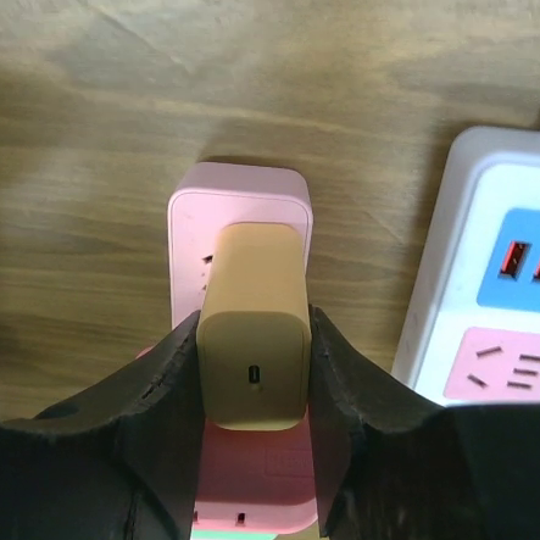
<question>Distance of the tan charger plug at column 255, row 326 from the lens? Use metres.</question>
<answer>0.112 m.</answer>
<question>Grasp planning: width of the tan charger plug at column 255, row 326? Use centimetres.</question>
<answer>2.6 cm.</answer>
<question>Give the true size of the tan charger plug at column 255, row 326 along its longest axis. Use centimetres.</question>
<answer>5.7 cm.</answer>
